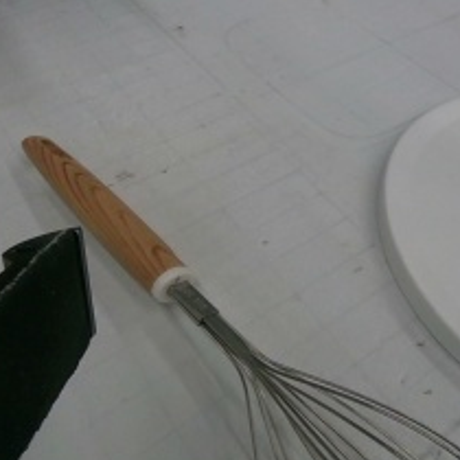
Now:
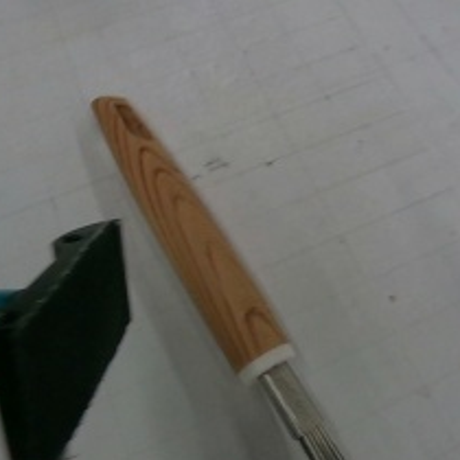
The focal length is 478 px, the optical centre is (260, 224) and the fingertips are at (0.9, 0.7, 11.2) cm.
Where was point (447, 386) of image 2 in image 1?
[313, 290]
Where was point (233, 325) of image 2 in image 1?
[144, 257]
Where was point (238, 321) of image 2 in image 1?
[147, 254]
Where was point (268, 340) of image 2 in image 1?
[170, 263]
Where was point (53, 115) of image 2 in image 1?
out of view
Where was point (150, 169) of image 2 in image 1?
[71, 174]
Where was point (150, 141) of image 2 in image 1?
[70, 160]
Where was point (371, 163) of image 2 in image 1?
[239, 161]
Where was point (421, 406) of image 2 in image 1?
[295, 306]
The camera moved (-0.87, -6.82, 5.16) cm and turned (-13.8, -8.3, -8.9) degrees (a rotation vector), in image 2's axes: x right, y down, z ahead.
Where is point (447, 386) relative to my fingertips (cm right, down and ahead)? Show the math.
Same point in image 1: (313, 290)
Lens distortion: small
Without the rotation = (313, 290) rotated by (13.8, 8.3, 8.9) degrees = (382, 188)
Disparity in y = 188 - 386 = -198 px
Pixels from centre = 188 - 224 = -36 px
Depth = (focal length × move down - pixels from centre × move ahead) / disparity = (478 × (-6.82) - (-36) × 5.16) / (-198) = (-3259.96 - (-185.76)) / (-198) = -3074.2 / (-198) = 15.5 cm
Right of the camera = (x - centre x) × depth / focal length = (447 - 260) × 15.5 / 478 = 6.1 cm
Down from the camera = (y - centre y) × depth / focal length = (386 - 224) × 15.5 / 478 = 5.3 cm
From the fingertips = (right, down, depth) - fingertips = (6.1, 5.3, 15.5) - (0.9, 0.7, 11.2) = (5.2, 4.6, 4.3) cm
Between the fingers? no
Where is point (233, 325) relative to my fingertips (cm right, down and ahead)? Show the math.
Same point in image 1: (144, 257)
Lens distortion: small
Without the rotation = (144, 257) rotated by (13.8, 8.3, 8.9) degrees = (219, 129)
Disparity in y = 129 - 325 = -196 px
Pixels from centre = 129 - 224 = -95 px
Depth = (focal length × move down - pixels from centre × move ahead) / disparity = (478 × (-6.82) - (-95) × 5.16) / (-196) = (-3259.96 - (-490.2)) / (-196) = -2769.76 / (-196) = 14.1 cm
Right of the camera = (x - centre x) × depth / focal length = (233 - 260) × 14.1 / 478 = -0.8 cm
Down from the camera = (y - centre y) × depth / focal length = (325 - 224) × 14.1 / 478 = 3.0 cm
From the fingertips = (right, down, depth) - fingertips = (-0.8, 3.0, 14.1) - (0.9, 0.7, 11.2) = (-1.7, 2.3, 2.9) cm
Between the fingers? no
